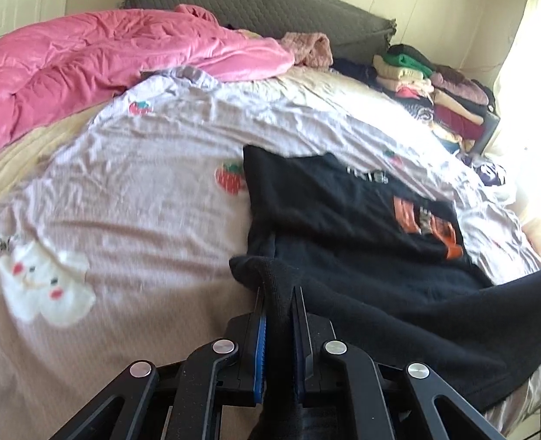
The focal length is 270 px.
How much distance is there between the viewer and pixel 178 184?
0.322 meters

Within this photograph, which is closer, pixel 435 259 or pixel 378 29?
pixel 435 259

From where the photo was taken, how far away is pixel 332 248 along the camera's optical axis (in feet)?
0.963

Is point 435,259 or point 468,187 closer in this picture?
point 435,259

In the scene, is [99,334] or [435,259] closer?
[99,334]

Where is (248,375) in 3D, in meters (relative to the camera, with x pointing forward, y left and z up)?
(0.066, 0.006, -0.043)

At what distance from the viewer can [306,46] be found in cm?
144.9

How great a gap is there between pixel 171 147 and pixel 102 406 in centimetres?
38.4

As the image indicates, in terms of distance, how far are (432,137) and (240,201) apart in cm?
106.6

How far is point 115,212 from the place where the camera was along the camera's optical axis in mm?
262

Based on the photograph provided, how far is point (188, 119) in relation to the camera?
45.9cm

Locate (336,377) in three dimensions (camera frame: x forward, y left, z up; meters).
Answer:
(0.065, -0.019, -0.044)

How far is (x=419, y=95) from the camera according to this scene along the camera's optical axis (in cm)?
150.3

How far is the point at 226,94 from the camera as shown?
1.982ft

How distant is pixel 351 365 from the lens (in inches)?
2.55

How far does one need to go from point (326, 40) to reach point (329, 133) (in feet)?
4.735

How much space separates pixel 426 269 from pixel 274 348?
0.294m
